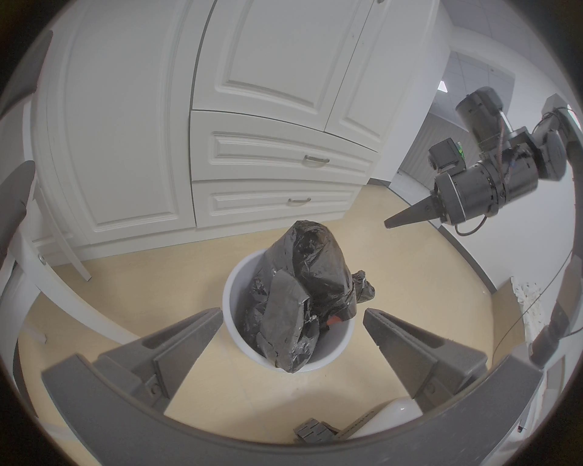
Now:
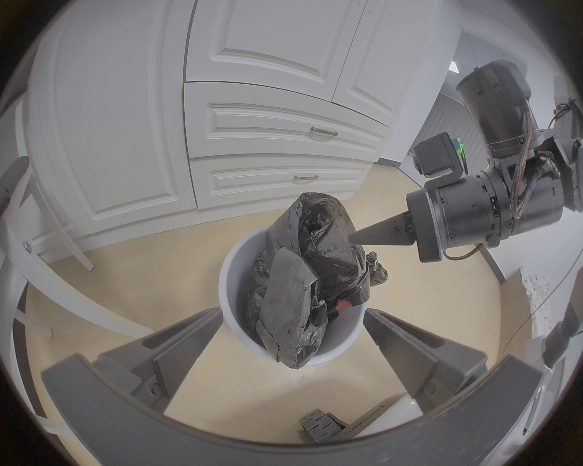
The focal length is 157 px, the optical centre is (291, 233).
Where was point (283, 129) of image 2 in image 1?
[279, 157]
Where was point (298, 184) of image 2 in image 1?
[291, 206]
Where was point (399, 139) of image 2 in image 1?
[388, 159]
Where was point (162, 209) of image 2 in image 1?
[162, 226]
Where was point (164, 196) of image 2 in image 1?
[165, 214]
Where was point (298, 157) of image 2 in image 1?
[292, 182]
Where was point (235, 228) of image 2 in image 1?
[231, 247]
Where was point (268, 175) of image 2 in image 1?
[264, 198]
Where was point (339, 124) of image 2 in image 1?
[330, 152]
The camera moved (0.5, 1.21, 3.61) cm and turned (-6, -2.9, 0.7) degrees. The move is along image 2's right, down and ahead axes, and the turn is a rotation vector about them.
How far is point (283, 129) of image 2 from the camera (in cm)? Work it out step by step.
Match in image 1: (279, 157)
Lens distortion: too large to triangulate
Depth ≈ 39.1 cm
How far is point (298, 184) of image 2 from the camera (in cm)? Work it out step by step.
Match in image 1: (291, 206)
Lens distortion: small
Without the rotation = (291, 206) rotated by (6, 2.9, -0.7) degrees = (299, 189)
Parallax in y = 189 − 184 = 5 px, too small to triangulate
Depth ≈ 60.2 cm
